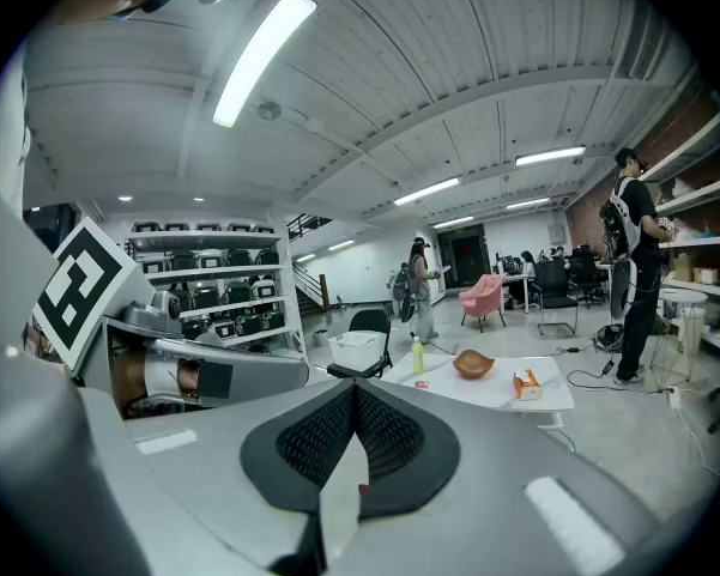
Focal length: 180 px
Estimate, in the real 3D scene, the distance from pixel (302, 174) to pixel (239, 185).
Close to 1.02 m.
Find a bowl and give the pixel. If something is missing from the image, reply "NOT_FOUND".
(475, 364)
